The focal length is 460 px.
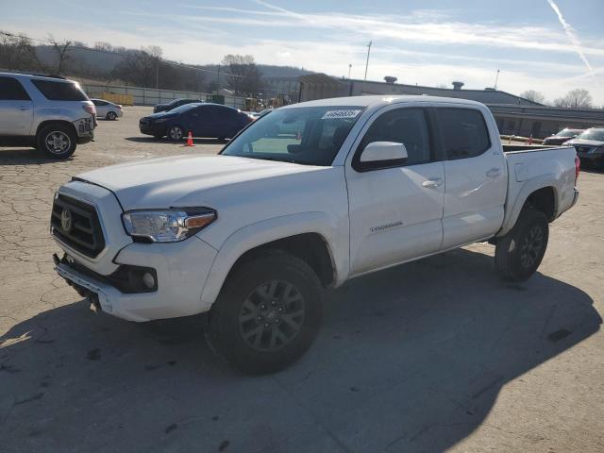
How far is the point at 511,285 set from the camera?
5086 millimetres

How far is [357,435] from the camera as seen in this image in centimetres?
258

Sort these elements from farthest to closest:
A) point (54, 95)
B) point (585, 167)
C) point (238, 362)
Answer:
point (585, 167)
point (54, 95)
point (238, 362)

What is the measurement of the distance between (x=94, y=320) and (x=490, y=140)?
4.01 metres

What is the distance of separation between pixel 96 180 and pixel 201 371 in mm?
1464

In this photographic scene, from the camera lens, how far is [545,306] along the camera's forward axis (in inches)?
179

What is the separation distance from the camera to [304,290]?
314cm

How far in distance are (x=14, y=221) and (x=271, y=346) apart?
4.69m

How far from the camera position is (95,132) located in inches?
728

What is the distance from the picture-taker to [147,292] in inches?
104

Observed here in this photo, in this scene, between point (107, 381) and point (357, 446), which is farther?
point (107, 381)

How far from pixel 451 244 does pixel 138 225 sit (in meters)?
2.80

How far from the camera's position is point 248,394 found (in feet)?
9.58

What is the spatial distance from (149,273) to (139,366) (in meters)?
0.90

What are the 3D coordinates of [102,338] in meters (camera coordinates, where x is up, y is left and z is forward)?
(-0.84, 1.50, 3.50)

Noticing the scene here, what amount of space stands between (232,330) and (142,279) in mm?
621

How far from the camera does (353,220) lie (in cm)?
334

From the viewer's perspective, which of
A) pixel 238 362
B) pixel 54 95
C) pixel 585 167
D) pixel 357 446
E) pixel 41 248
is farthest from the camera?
pixel 585 167

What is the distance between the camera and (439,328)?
394 cm

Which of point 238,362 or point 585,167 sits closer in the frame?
point 238,362

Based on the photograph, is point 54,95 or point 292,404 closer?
point 292,404

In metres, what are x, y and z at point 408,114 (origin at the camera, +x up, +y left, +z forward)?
(0.95, -0.90, 3.95)

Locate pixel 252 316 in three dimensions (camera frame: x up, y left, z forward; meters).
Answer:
(-0.58, 0.32, 2.98)
